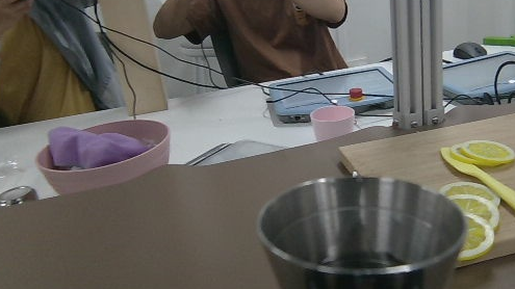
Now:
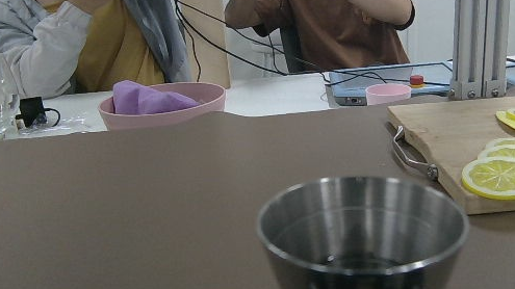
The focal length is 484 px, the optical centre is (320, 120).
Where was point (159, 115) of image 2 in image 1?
[105, 169]
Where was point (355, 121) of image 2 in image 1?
[307, 162]
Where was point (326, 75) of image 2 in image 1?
[265, 89]
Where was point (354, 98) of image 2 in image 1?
[297, 115]
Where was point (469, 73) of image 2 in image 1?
[410, 102]
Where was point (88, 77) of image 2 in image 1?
[9, 108]
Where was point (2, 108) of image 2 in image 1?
out of view
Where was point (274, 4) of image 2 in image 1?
[204, 10]
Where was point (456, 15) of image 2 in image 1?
[394, 50]
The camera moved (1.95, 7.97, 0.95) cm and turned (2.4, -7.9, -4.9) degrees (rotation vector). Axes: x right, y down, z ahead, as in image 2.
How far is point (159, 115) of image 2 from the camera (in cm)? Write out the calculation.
Same point in image 1: (105, 169)
Lens distortion: small
With the camera's turn undone = (105, 169) rotated by (-2.4, 7.9, 4.9) degrees = (176, 172)
Disparity in y = 172 - 115 = 57 px
Pixels from centre = 172 - 120 = 52 px
Depth = (focal length * move down - pixels from centre * move ahead) / disparity = (484 * 7.97 - 52 * 0.95) / 57 = (3857.48 - 49.4) / 57 = 3808.08 / 57 = 66.8 cm
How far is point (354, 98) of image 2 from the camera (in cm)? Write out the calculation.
Same point in image 1: (297, 115)
Lens distortion: small
With the camera's turn undone = (297, 115) rotated by (-2.4, 7.9, 4.9) degrees = (363, 136)
Disparity in y = 136 - 98 = 38 px
Pixels from centre = 136 - 120 = 16 px
Depth = (focal length * move down - pixels from centre * move ahead) / disparity = (484 * 7.97 - 16 * 0.95) / 38 = (3857.48 - 15.2) / 38 = 3842.28 / 38 = 101.1 cm
